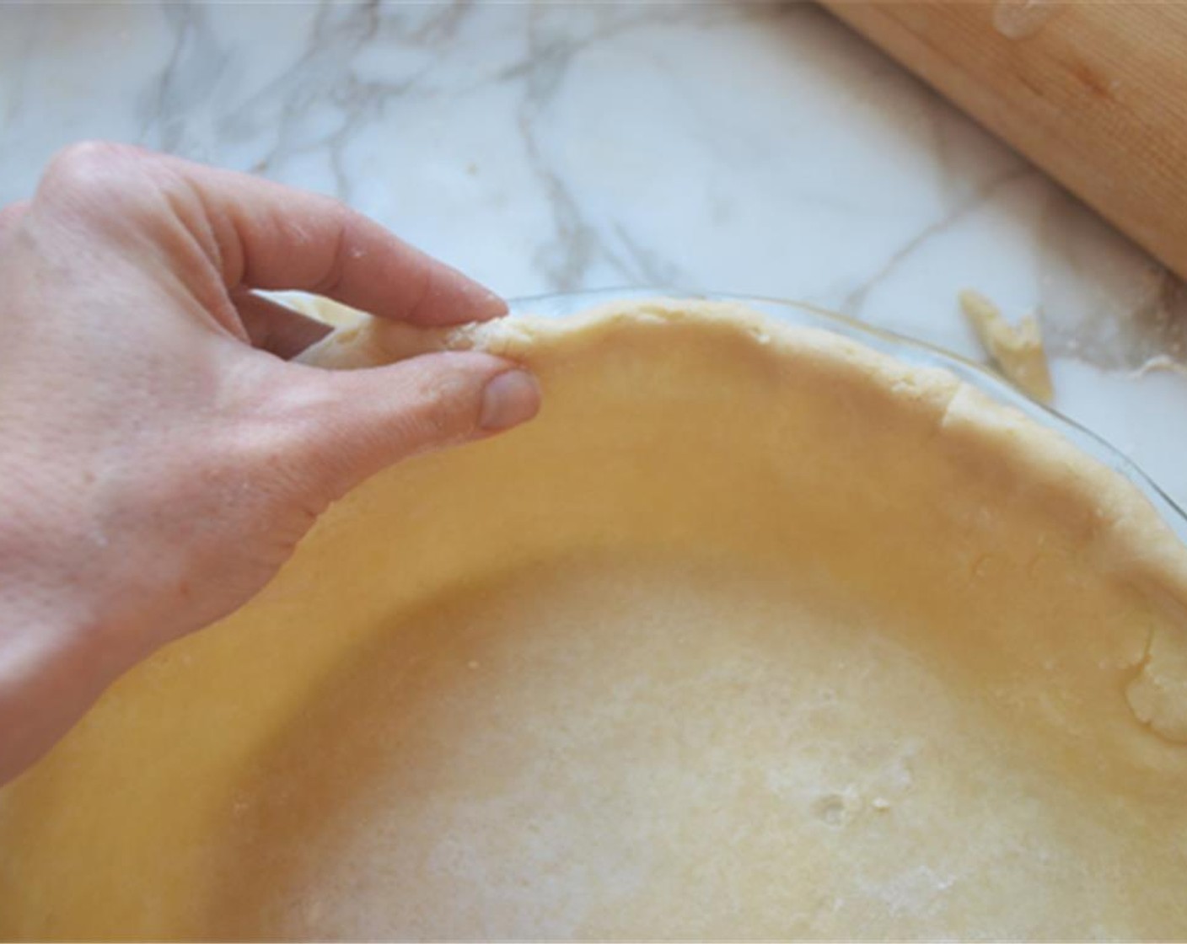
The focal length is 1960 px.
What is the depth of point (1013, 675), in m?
0.376
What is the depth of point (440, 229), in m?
0.452
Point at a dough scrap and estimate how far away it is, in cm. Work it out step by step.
Position in the image: (1010, 345)
Edges: (965, 290), (1053, 397)
Apparent size = sqrt((1053 - 965)^2 + (397 - 290)^2) = 139 px
Real size: about 3.0 cm
Distance = focal length * real size / apparent size = 1960 * 3.0 / 139 = 42.3 cm
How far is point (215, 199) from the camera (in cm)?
33.9
